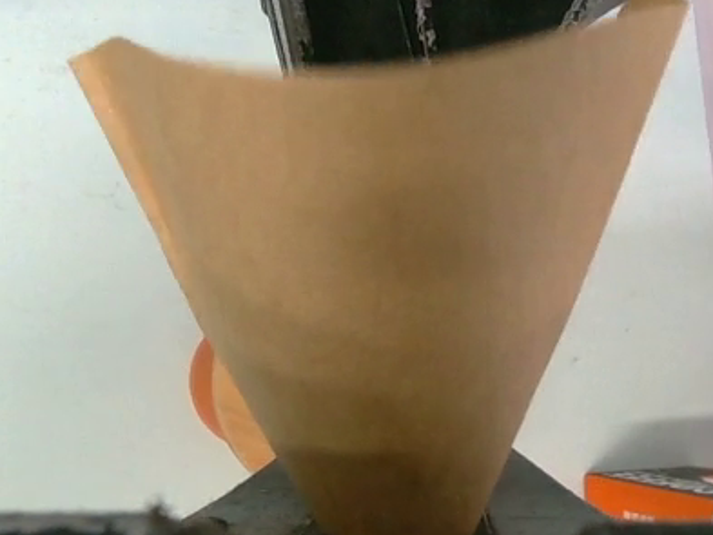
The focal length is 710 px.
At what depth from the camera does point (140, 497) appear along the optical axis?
16.92 inches

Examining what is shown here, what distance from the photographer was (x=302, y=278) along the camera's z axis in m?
0.067

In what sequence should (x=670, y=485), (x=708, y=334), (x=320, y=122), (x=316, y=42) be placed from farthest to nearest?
(x=708, y=334)
(x=670, y=485)
(x=316, y=42)
(x=320, y=122)

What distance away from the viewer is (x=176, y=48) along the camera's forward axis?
0.485m

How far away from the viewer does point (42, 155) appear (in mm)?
441

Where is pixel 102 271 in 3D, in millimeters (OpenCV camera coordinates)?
(-154, 3, 443)

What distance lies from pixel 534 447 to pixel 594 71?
52.7 centimetres

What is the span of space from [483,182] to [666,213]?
0.649m

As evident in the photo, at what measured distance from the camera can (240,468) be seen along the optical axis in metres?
0.456

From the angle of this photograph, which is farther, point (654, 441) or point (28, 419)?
point (654, 441)

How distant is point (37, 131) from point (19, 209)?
0.161 ft

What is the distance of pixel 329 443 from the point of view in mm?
78

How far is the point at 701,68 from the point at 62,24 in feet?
1.928

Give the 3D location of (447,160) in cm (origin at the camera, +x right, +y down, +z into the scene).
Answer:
(0.8, -0.9, 6.0)

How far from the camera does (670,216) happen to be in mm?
647

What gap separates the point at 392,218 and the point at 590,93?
2.0 cm

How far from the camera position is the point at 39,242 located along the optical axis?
43.2cm

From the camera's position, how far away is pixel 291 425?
7.8cm

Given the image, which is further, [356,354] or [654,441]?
[654,441]

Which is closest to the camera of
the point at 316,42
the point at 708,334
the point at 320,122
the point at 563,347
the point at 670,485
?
the point at 320,122

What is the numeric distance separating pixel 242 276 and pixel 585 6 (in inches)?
3.98

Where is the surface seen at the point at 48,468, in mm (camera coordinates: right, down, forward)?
(-177, 116, 413)

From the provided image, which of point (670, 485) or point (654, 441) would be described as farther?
point (654, 441)
